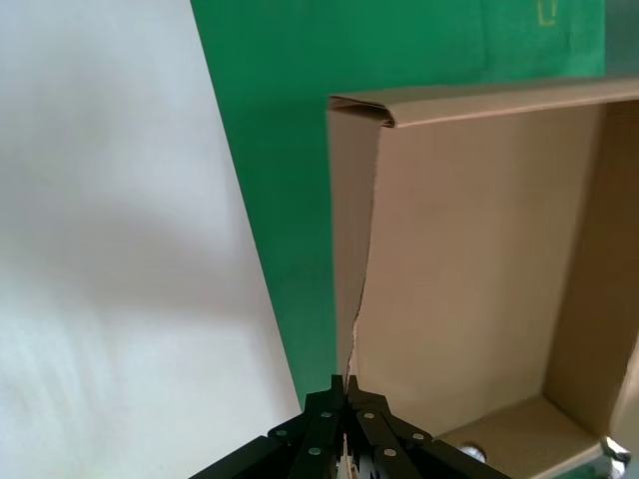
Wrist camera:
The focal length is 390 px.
[INFO] depth at the box seen at 469,270 (metres): 0.256
[INFO] the surface at 323,401 z distance from camera (metres): 0.137
[INFO] the surface at 96,392 camera distance (metres): 0.246
[INFO] the surface at 601,376 depth (from camera) (metres): 0.291
[INFO] point-to-point distance the box seen at 469,270–the surface at 188,213 (metres): 0.188
[INFO] deeper of the surface at 204,51 and the surface at 323,67: surface at 323,67
[INFO] range to the surface at 188,213 (metres): 0.254
